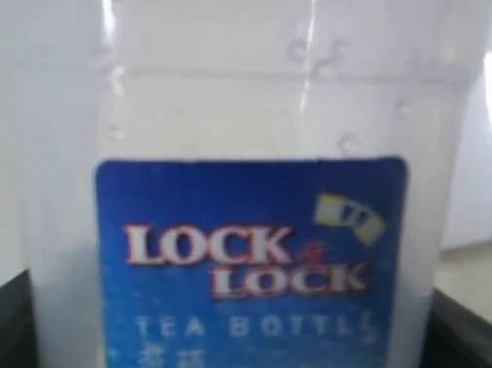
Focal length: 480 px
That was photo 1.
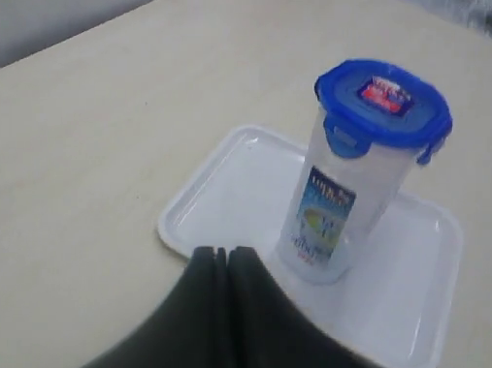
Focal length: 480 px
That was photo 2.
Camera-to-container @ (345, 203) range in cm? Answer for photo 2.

approximately 34.9 cm

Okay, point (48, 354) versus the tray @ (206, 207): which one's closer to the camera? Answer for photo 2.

point (48, 354)

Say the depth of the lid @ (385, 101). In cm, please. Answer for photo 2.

approximately 32.5 cm

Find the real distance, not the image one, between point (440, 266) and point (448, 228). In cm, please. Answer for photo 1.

approximately 1.9 cm

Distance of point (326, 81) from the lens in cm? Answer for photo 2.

approximately 33.3 cm

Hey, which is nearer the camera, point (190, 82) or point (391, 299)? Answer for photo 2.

point (391, 299)

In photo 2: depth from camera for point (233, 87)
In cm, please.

approximately 60.1 cm

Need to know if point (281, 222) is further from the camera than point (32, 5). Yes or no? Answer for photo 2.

no

